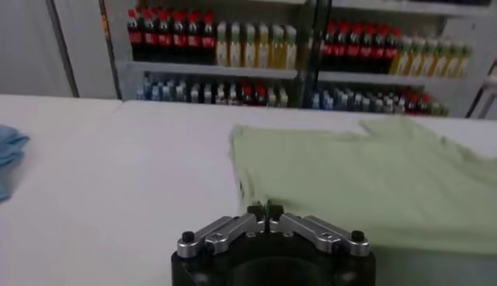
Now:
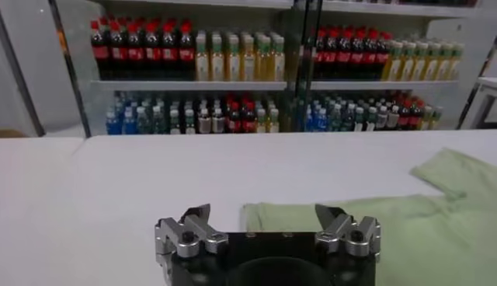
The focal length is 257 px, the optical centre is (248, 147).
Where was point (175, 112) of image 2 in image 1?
[196, 93]
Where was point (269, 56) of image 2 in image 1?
[281, 47]
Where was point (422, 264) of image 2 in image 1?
[349, 194]
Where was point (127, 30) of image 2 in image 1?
[158, 18]
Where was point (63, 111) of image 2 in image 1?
[99, 89]
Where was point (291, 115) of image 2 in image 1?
[300, 102]
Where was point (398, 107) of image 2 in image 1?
[405, 102]
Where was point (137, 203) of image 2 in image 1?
[159, 143]
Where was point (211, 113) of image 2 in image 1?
[227, 95]
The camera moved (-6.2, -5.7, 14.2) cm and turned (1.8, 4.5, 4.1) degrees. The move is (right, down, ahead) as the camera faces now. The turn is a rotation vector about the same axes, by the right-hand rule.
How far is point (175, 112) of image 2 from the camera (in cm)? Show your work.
In image 1: (196, 93)
Lens distortion: small
Without the rotation = (196, 93) rotated by (-1.8, -4.5, -4.1) degrees = (171, 105)
Parallax in y = 105 - 112 = -7 px, too small to triangulate
Depth by eye: about 123.8 cm
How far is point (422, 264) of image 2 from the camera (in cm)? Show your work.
In image 1: (349, 194)
Lens distortion: small
Without the rotation = (349, 194) rotated by (-1.8, -4.5, -4.1) degrees = (330, 194)
Parallax in x = 330 - 422 = -92 px
Pixels from centre = 330 - 248 = 82 px
Depth = (focal length * move right - pixels from centre * move ahead) / parallax = (257 * (-6.2) - 82 * 14.2) / (-92) = (-1593.4 - 1164.4) / (-92) = -2757.8 / (-92) = 30.0 cm
